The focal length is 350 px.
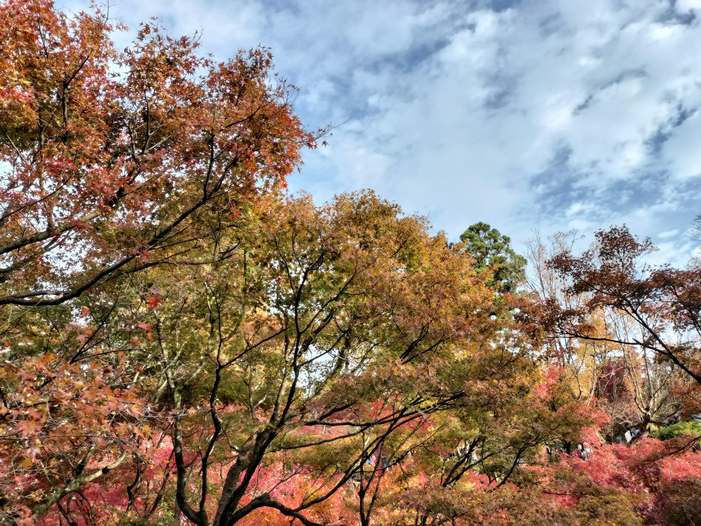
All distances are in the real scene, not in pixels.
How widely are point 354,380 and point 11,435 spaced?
4.24 meters

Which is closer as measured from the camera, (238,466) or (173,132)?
(173,132)

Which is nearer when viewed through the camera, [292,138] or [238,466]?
[292,138]

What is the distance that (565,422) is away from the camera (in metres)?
8.30

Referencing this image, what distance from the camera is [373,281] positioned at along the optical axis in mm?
6031

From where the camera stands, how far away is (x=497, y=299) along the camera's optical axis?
30.1ft

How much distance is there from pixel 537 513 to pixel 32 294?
763 centimetres

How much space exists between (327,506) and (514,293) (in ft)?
54.5

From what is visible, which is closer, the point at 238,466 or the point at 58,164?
the point at 58,164

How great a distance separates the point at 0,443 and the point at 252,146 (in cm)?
440

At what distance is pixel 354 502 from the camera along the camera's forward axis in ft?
28.6

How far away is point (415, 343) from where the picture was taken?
6.00 m

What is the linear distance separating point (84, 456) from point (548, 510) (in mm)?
8221

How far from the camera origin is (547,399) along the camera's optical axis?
9.94 meters

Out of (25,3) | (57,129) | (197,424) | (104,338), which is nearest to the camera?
(25,3)

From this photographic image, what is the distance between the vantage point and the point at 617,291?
27.2 ft

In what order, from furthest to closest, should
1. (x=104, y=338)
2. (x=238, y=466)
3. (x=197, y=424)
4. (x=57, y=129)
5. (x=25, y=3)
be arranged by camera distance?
(x=197, y=424) → (x=238, y=466) → (x=104, y=338) → (x=57, y=129) → (x=25, y=3)

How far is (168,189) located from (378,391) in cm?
479

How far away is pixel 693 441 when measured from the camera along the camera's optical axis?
834cm

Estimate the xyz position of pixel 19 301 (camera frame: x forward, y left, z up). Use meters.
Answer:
(3.96, 3.74, -0.43)

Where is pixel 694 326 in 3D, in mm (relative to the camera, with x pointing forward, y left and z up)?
(7668, -7535, -1399)

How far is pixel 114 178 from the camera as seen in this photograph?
15.6 ft

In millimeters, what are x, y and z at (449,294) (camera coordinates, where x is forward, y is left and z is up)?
(6535, -1854, -588)
